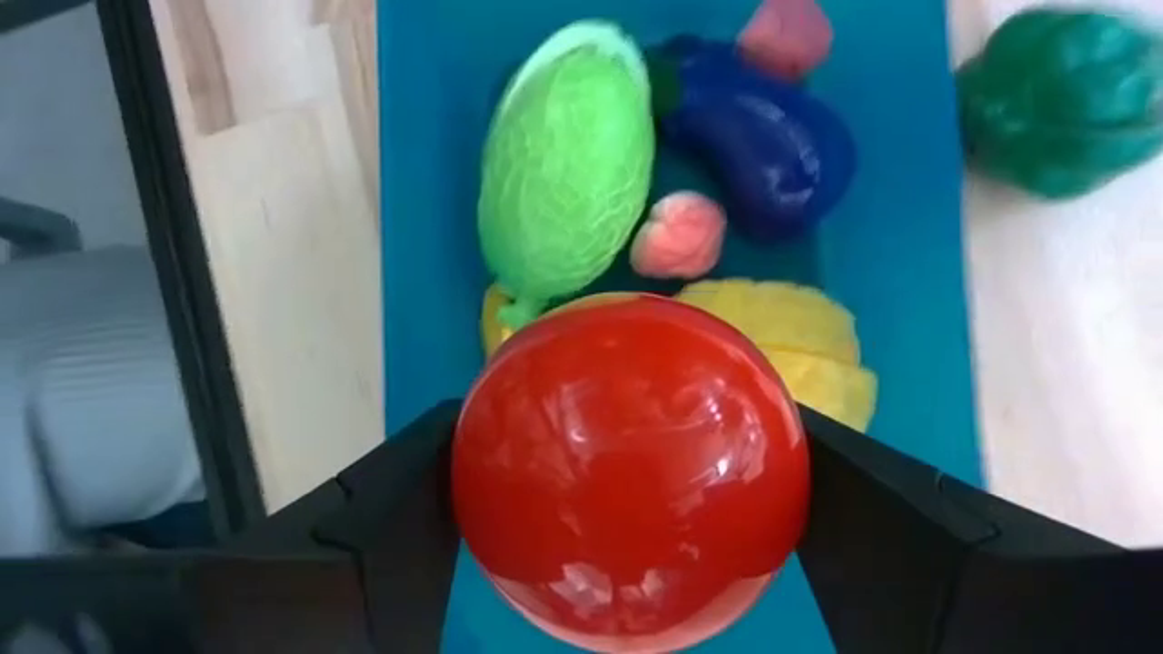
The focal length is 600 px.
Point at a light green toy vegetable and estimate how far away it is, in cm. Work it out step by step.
Location: (571, 133)
Edges: (484, 166), (647, 185)
Size in pixels = sqrt((647 - 484)^2 + (185 - 166)^2) = 164 px
Real size: about 4.2 cm
Depth = focal length * real size / size in pixels = 600 * 4.2 / 164 = 15.4 cm
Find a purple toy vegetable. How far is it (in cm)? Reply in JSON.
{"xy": [736, 117], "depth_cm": 16.0}
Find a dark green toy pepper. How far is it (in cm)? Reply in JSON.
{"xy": [1060, 88], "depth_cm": 14.8}
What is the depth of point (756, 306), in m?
0.149
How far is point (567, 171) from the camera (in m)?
0.146
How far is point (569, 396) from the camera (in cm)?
7.9
